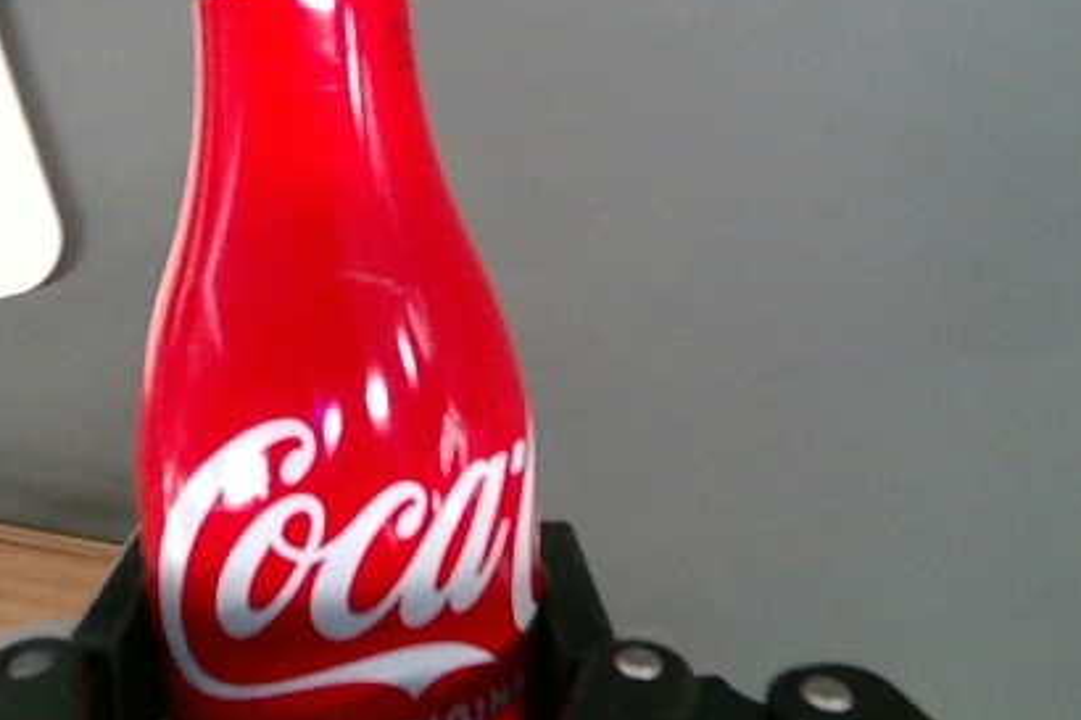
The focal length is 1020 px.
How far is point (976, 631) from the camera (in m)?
0.58
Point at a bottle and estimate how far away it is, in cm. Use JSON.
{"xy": [336, 431], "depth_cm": 10.7}
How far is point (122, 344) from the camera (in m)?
0.55
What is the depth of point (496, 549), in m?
0.12
